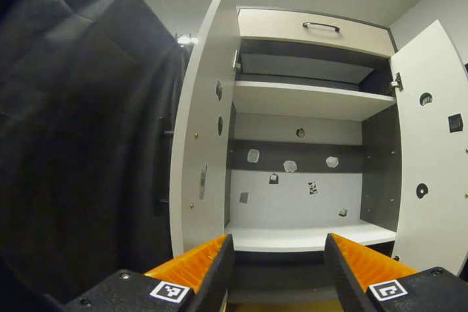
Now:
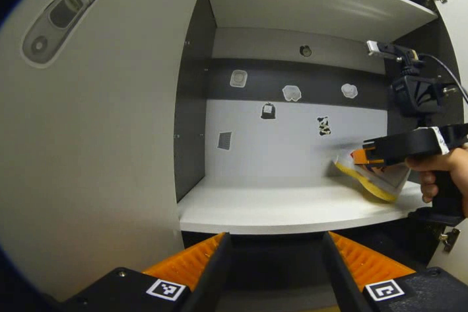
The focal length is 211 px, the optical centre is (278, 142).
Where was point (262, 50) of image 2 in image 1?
[269, 134]
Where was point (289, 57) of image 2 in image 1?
[288, 139]
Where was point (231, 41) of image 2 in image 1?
[247, 126]
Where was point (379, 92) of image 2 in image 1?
[357, 159]
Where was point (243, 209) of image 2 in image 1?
[257, 241]
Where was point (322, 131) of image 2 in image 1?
[311, 192]
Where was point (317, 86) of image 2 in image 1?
[308, 159]
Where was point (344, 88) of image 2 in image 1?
[328, 160]
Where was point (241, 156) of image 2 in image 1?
[255, 208]
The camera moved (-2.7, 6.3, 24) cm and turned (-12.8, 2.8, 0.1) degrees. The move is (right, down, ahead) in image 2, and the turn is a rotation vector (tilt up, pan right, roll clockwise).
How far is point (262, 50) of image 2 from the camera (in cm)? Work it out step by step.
In image 1: (269, 134)
Lens distortion: too large to triangulate
Estimated depth ≈ 48.1 cm
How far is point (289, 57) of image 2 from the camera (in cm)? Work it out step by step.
In image 1: (288, 139)
Lens distortion: too large to triangulate
Estimated depth ≈ 49.2 cm
